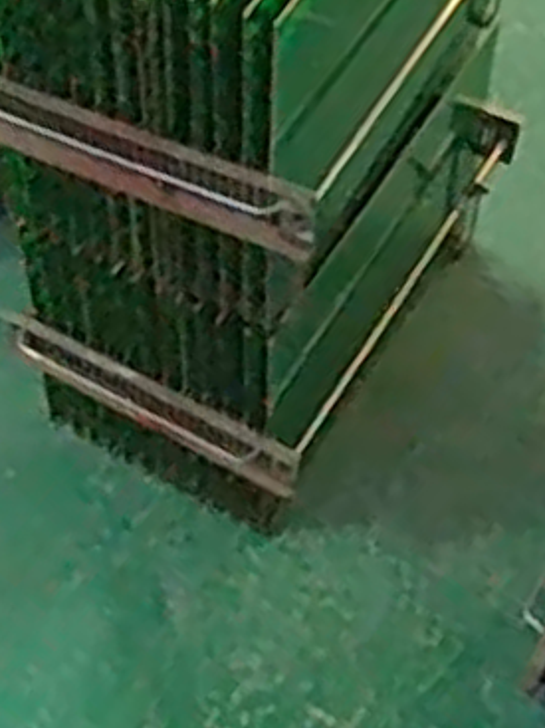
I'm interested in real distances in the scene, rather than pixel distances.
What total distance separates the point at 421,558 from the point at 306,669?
209mm

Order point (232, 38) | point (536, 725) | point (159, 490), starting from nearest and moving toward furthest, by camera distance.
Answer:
1. point (232, 38)
2. point (536, 725)
3. point (159, 490)

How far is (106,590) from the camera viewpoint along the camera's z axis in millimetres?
1662

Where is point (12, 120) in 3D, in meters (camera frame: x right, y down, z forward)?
(-0.255, -0.239, 1.276)

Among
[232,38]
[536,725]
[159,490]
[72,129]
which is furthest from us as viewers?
[159,490]

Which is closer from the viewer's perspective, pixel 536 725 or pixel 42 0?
pixel 42 0

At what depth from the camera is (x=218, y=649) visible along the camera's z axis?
5.310 feet

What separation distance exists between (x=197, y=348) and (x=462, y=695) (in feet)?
1.696

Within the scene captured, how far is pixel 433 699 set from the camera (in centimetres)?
159.0

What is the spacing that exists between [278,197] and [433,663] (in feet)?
2.217

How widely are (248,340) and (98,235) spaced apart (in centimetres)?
20.8

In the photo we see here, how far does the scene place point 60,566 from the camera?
1678 mm

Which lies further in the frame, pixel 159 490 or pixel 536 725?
pixel 159 490

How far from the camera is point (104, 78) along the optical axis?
1.195 metres

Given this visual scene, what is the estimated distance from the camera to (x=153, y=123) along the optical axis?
1210mm

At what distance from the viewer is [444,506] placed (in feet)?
5.719

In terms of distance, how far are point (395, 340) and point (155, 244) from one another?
1.946 feet

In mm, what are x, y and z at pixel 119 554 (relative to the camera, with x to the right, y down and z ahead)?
(-193, 238, 1687)

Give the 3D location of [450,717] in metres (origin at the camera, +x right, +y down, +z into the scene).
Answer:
(0.203, 0.401, 1.577)

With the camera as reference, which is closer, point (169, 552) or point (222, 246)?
point (222, 246)

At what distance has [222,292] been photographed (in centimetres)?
136.8

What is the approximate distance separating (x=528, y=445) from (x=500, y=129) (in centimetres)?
42.4

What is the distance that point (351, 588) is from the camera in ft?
5.481
